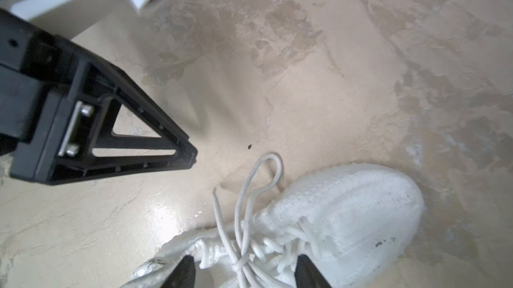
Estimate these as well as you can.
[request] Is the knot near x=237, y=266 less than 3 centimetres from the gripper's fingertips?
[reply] no
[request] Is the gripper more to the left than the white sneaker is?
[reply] yes
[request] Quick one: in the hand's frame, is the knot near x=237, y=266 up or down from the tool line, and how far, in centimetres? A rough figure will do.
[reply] 3 centimetres down
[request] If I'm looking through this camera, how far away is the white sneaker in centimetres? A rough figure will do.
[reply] 16 centimetres
